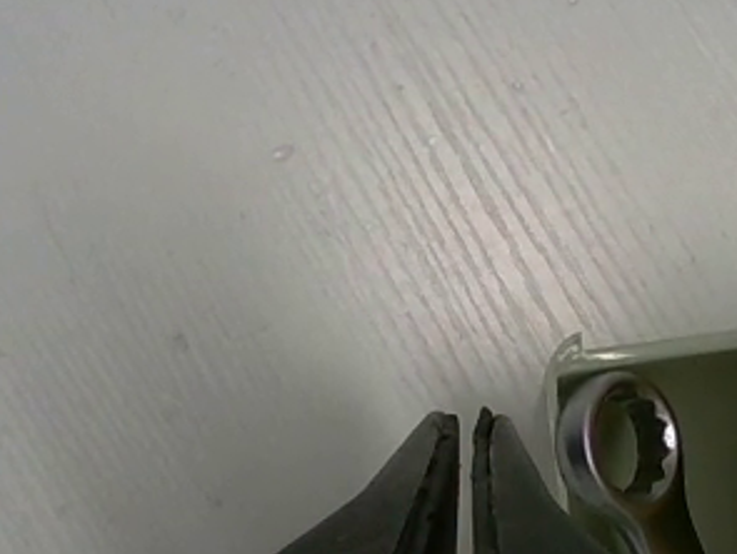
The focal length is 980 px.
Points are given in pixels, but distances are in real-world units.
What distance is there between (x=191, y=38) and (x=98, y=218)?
2.03 inches

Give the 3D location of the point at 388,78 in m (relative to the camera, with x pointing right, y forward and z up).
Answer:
(0.006, 0.258, 0.051)

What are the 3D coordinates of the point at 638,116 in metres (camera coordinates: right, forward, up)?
(0.071, 0.253, 0.042)

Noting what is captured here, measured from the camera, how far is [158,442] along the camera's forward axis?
0.822 feet

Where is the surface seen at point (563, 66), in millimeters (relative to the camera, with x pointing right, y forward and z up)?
(52, 256, 55)

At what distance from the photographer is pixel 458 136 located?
25.5 centimetres

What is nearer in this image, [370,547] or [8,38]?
[370,547]

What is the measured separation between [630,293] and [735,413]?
0.089 metres

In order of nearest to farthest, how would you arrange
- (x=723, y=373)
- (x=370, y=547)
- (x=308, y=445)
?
(x=370, y=547), (x=723, y=373), (x=308, y=445)

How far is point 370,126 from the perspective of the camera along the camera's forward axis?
25.7 cm

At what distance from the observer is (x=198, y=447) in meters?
0.250

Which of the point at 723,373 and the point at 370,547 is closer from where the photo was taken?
the point at 370,547

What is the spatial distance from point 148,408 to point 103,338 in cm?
2.1

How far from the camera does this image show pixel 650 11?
0.256 metres

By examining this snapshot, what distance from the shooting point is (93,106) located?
0.261 meters

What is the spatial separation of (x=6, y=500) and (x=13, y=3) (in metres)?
0.125

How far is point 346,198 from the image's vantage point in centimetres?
25.5

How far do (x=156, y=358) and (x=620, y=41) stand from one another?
0.145 metres

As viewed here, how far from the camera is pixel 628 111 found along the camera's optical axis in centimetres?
25.3

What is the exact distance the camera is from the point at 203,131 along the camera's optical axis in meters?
0.259

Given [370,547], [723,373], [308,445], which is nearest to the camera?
[370,547]

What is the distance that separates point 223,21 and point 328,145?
0.138ft
